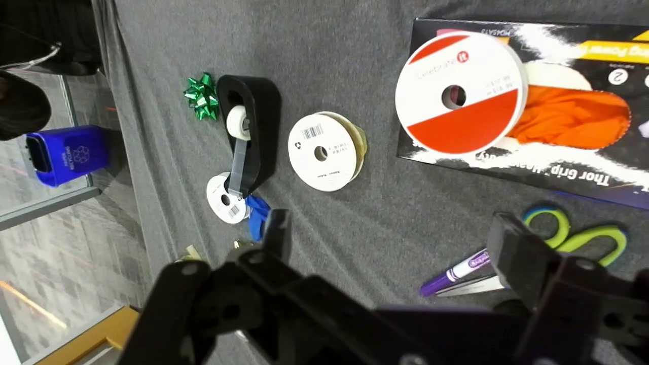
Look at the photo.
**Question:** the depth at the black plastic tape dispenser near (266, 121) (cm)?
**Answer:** About 49.4 centimeters

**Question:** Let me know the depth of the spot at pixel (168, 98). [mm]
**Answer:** About 629 millimeters

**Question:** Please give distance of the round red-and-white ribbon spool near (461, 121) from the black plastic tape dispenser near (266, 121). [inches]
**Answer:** About 10.5 inches

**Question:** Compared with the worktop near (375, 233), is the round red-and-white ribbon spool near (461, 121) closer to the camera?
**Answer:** Yes

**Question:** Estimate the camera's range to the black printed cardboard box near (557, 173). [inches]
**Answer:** About 12.3 inches

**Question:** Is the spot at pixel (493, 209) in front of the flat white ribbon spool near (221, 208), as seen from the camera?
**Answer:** Yes

